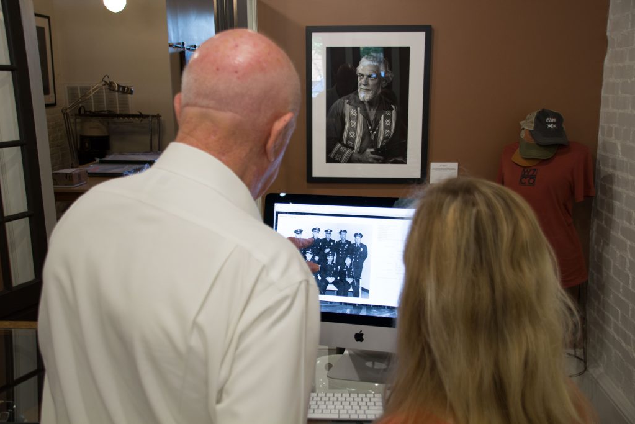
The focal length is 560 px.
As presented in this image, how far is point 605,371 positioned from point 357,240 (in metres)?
2.23

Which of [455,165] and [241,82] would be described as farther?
[455,165]

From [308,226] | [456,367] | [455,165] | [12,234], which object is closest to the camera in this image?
[456,367]

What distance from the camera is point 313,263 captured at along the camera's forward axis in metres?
1.56

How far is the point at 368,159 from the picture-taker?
3.12m

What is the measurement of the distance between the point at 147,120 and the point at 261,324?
6128 mm

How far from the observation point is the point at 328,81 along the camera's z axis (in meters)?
3.03

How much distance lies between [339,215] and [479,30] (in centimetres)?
187

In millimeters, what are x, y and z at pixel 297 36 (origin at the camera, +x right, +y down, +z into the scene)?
(-107, -942, 3018)

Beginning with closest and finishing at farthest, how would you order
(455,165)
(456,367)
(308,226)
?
(456,367) < (308,226) < (455,165)

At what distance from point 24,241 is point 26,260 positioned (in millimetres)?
93

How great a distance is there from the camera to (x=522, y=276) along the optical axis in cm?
82

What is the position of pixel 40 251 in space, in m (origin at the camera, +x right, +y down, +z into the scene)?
(-1.33, 0.19, 2.68)

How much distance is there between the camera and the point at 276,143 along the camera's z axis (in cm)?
101

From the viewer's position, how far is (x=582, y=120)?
9.93ft

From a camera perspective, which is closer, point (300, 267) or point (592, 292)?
point (300, 267)

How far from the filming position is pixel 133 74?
6550 millimetres

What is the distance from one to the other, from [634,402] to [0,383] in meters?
2.72

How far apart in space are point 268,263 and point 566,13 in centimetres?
272

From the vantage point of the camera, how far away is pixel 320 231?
1580 millimetres

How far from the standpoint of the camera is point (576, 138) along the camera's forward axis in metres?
3.04

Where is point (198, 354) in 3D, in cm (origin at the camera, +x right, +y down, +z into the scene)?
(-17, 21, 82)

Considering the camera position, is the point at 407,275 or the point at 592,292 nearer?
the point at 407,275
